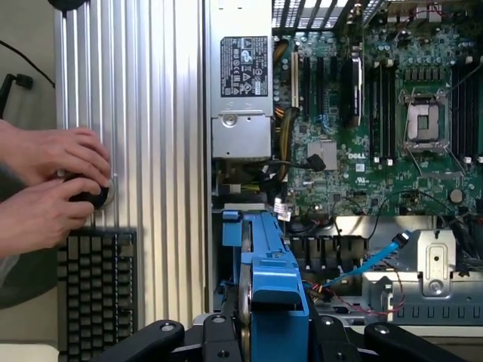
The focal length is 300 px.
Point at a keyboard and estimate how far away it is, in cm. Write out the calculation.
Position in the image: (93, 290)
Edge pixels: (59, 295), (135, 293)
Span in pixels = √((135 − 59)² + (295 − 293)²) = 76 px
Actual span ≈ 12.0 cm
Distance = focal length × actual span ÷ span in pixels = 300 × 12.0 ÷ 76 = 47.4 cm
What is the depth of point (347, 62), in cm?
40.9
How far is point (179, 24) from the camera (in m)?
0.486
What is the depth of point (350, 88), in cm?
39.5
